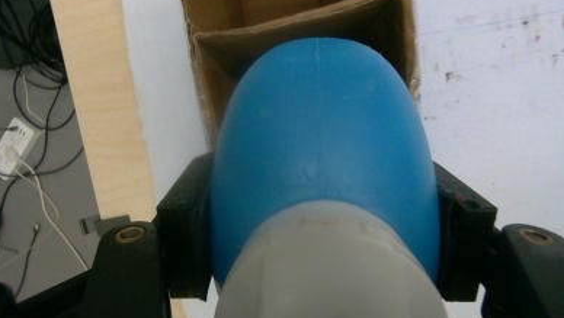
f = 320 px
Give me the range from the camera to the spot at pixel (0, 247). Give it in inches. 46.3 inches
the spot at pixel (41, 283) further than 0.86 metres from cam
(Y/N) Y
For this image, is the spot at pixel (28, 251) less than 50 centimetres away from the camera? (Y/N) N
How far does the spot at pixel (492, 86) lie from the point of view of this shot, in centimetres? 28.8 centimetres
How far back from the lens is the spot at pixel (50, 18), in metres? 0.974 metres
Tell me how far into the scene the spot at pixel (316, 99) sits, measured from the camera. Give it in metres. 0.073 metres
